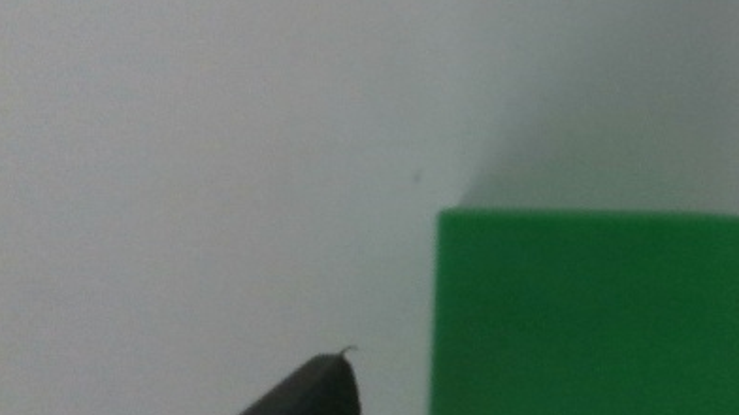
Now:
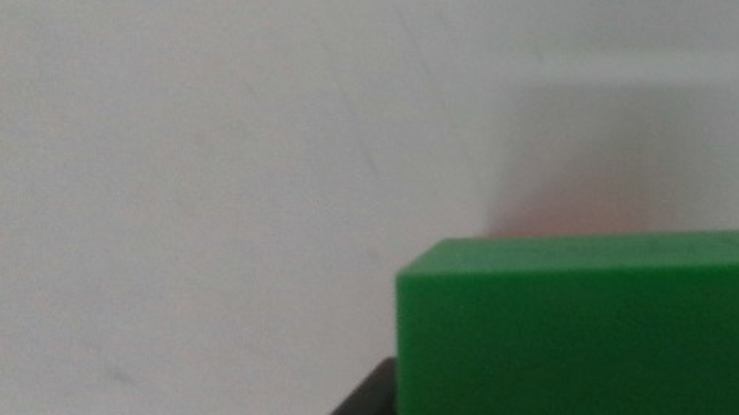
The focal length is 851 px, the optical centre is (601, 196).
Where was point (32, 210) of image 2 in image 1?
out of view
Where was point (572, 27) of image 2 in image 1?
out of view
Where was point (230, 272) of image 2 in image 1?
out of view
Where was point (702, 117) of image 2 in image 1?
out of view
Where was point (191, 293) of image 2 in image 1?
out of view
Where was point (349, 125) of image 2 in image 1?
out of view
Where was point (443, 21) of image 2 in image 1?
out of view
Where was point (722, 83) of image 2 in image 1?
out of view
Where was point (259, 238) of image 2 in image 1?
out of view
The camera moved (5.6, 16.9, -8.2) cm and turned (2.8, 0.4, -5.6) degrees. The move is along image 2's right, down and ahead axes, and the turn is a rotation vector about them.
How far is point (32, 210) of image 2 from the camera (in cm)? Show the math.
Match in image 1: out of view, so can't triangulate
Depth by eye ~ 23.7 cm
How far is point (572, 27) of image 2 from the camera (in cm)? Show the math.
Match in image 1: out of view, so can't triangulate
Depth by eye ~ 25.3 cm
